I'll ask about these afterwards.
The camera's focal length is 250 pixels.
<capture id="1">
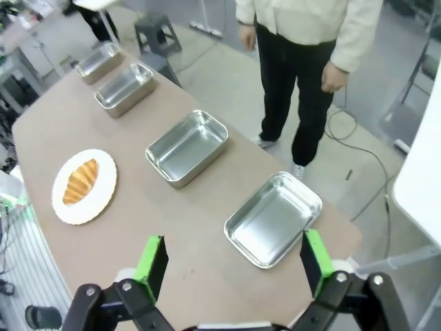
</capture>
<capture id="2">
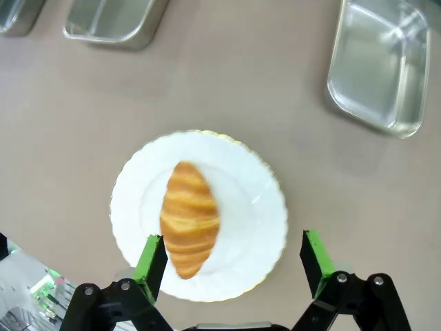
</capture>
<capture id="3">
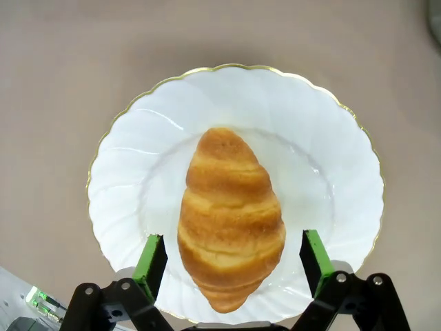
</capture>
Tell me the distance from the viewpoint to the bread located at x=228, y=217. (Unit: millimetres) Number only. 134
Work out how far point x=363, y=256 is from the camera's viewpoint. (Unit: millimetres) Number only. 172
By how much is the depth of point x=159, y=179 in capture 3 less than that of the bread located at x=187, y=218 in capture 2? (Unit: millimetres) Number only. 107
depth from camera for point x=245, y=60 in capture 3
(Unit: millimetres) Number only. 142
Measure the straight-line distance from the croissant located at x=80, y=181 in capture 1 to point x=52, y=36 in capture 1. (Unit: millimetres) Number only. 3862
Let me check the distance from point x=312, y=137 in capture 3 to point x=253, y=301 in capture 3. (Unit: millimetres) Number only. 146
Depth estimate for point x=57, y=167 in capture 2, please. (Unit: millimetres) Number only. 322
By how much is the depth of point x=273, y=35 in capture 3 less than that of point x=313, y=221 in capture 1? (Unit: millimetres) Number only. 374
